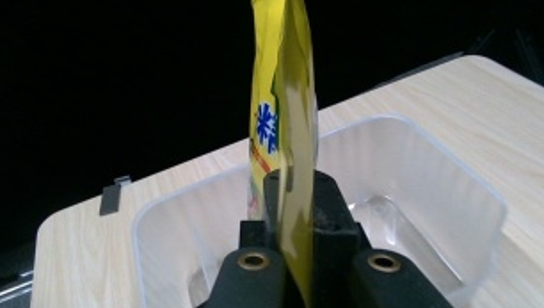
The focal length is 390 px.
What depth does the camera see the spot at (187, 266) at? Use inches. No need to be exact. Depth: 13 in.
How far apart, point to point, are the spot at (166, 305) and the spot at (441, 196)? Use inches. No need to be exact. approx 9 in
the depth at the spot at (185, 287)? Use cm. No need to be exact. Approximately 33 cm.
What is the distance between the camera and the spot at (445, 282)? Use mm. Roughly 307 mm.
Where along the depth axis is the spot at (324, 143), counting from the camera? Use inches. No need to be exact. It's roughly 13 in from the lens.
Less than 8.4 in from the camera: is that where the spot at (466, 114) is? No.
